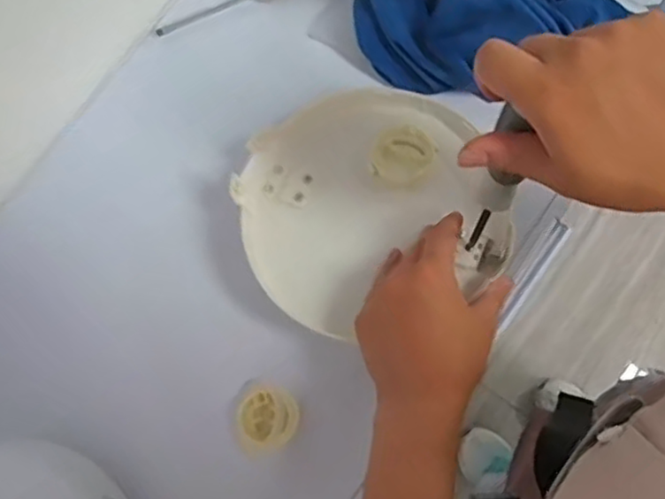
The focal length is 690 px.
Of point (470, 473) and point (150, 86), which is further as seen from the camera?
point (470, 473)

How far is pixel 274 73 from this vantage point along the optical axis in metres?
0.641

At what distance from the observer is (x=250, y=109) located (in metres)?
0.640

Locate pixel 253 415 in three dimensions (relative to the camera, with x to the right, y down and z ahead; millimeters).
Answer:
(-60, 131, 573)

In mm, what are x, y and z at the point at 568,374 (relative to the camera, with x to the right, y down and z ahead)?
(516, 274, 1457)

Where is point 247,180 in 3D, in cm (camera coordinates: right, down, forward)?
(-6.6, -5.7, 57.0)

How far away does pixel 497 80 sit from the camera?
0.324 metres

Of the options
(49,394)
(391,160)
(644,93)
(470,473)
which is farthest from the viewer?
(470,473)

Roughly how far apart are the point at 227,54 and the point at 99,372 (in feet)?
1.007

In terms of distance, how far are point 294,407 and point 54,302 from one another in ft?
0.811

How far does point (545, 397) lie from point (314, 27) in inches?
42.09

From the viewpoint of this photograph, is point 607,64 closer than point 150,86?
Yes

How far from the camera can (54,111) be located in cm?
69.6

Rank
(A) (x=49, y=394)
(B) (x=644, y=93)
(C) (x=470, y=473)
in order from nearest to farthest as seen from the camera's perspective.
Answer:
(B) (x=644, y=93)
(A) (x=49, y=394)
(C) (x=470, y=473)

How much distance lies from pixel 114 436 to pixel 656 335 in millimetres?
1155

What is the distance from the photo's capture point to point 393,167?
0.572m

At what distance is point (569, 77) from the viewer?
303 millimetres

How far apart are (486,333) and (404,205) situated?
0.465 ft

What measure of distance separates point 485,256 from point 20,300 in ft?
1.329

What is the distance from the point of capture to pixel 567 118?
0.997 feet

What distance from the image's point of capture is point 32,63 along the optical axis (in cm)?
67.9

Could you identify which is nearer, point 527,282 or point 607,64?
point 607,64

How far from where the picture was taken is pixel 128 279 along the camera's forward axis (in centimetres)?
67.9
